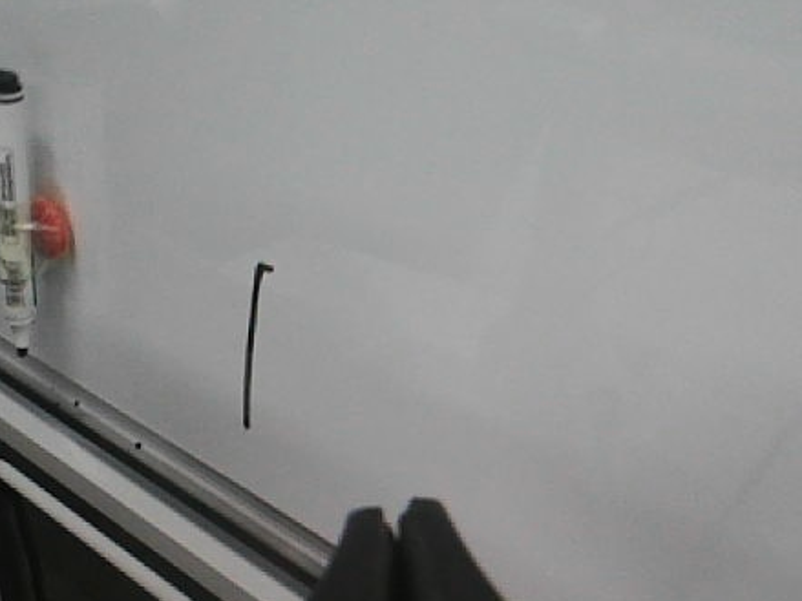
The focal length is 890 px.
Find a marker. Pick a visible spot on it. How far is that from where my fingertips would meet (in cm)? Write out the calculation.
Where the fingertips would meet: pixel (405, 570), depth ≈ 11.7 cm
Marker: pixel (0, 86), depth ≈ 36.1 cm
Forward = object depth - fingertip depth = 36.1 - 11.7 = 24.4 cm
Right of the fingertips ≈ -16.0 cm
Down from the fingertips ≈ -12.8 cm
Straight-line distance = √(forward² + right² + down²) = √(24.4² + (-16.0)² + (-12.8)²) = 31.9 cm
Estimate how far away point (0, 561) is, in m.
0.60
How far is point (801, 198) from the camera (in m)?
0.21
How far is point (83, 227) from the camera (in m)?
0.40
